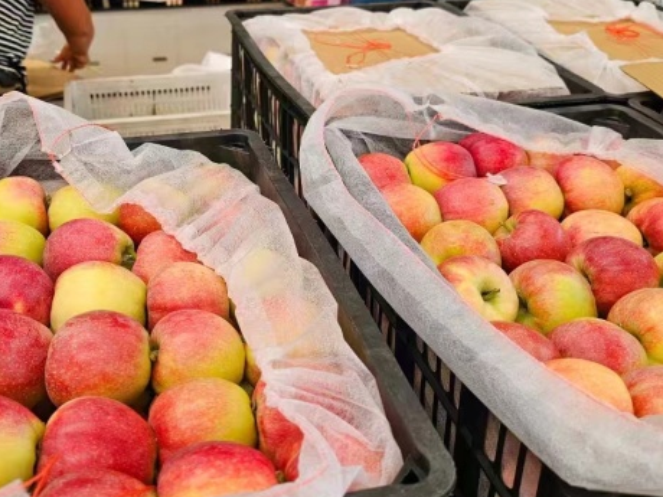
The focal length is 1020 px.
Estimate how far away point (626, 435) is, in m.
1.128
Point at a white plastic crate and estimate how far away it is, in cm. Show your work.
Location: (153, 103)
Edge pixels: (64, 103), (229, 103)
Size in pixels = 229 − 64 = 165 px
Physical size ≈ 43.1 cm
Depth = focal length × physical size ÷ size in pixels = 1020 × 43.1 ÷ 165 = 266.4 cm
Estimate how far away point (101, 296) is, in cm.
140.3
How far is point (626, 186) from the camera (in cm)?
170.5
